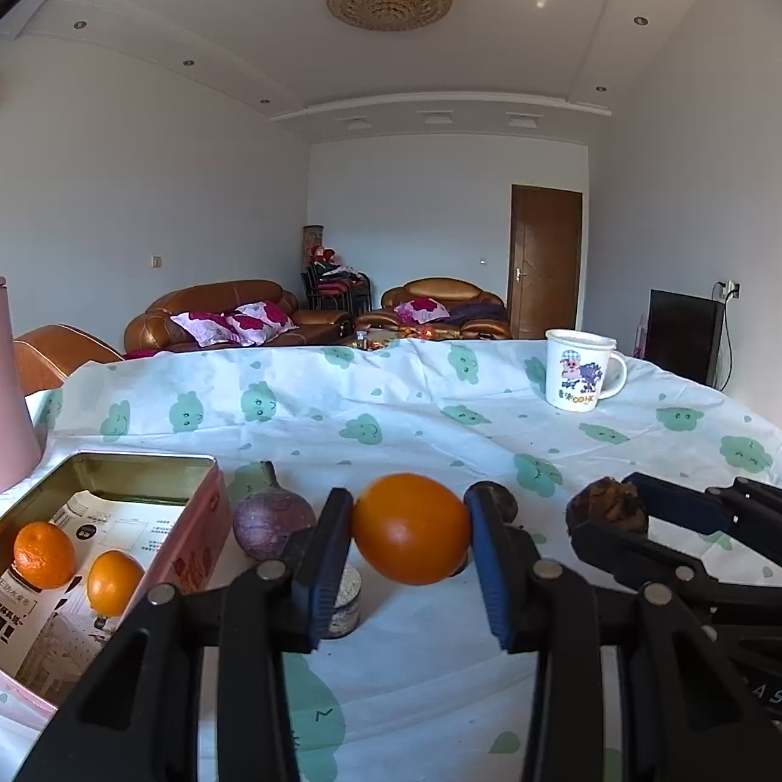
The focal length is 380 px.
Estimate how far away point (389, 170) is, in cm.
404.2
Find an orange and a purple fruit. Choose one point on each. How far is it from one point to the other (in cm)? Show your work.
Orange: at (411, 527), depth ≈ 10.1 cm
Purple fruit: at (265, 520), depth ≈ 18.9 cm
Difference across the image ≈ 8.5 cm
Depth difference = 18.9 - 10.1 = 8.8 cm
Distance = sqrt(difference across the image^2 + depth difference^2) = sqrt(8.5^2 + 8.8^2) = 12.2 cm
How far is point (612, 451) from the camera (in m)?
0.357
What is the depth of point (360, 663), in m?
0.145
